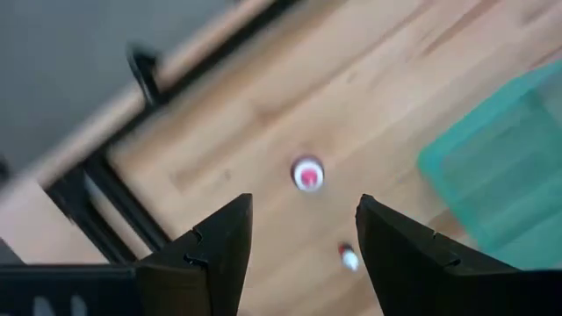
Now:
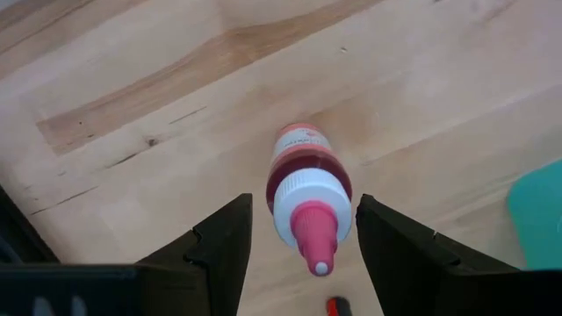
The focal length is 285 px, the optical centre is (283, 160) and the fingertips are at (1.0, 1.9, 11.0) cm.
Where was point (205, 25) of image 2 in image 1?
[245, 114]
